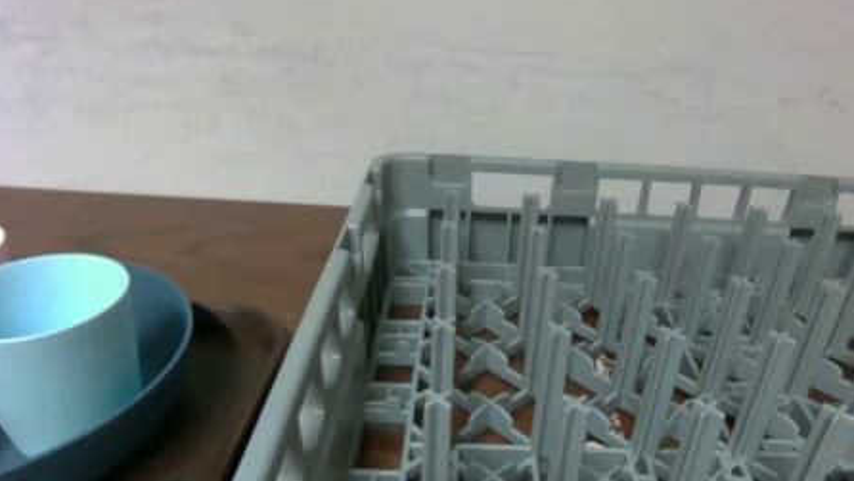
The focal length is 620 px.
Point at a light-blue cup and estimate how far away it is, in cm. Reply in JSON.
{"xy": [27, 368], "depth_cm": 26.3}
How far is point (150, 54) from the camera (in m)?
0.541
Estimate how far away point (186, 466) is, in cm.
31.6
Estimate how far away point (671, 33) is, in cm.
53.0
